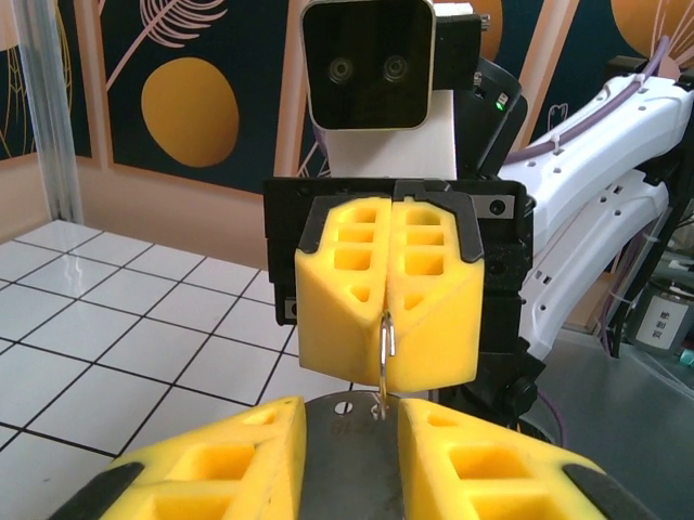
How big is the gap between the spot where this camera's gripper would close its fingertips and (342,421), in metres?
0.014

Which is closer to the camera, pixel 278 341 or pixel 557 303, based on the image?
pixel 557 303

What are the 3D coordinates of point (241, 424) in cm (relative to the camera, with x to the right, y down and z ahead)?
(-1.9, 2.9, 7.7)

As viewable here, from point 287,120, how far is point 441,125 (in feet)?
1.909

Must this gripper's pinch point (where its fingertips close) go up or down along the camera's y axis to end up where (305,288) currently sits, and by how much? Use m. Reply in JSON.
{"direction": "up", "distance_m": 0.027}

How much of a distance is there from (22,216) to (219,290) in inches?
16.26

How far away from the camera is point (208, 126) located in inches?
28.65

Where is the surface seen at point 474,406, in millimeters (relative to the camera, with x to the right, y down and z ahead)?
(132, 147, 434)

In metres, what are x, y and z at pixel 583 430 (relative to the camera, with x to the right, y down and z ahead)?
(0.299, 0.210, 0.531)

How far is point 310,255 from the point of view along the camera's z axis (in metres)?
0.115

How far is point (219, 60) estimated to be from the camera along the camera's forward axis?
676 millimetres

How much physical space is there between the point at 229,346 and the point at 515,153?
0.417 m

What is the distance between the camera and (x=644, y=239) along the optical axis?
0.650 meters

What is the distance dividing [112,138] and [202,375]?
50.8 cm

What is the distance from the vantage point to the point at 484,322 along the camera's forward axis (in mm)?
165

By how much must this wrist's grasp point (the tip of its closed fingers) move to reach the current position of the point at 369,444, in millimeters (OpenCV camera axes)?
(4, 9, 7)

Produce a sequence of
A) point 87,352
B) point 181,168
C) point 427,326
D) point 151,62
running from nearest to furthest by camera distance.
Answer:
point 427,326 < point 87,352 < point 151,62 < point 181,168

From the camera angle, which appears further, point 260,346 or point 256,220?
point 256,220

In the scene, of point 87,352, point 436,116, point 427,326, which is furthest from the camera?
point 87,352

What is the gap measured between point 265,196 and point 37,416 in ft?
1.392

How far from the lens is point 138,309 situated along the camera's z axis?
1.965 ft

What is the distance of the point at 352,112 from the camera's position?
151 mm

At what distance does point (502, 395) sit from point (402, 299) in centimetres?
35.1

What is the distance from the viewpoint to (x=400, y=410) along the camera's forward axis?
0.092 metres

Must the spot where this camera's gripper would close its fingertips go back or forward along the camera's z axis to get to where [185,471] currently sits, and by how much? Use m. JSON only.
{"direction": "back", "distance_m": 0.027}

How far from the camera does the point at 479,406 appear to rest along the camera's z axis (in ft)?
1.394

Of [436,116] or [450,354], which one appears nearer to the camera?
[450,354]
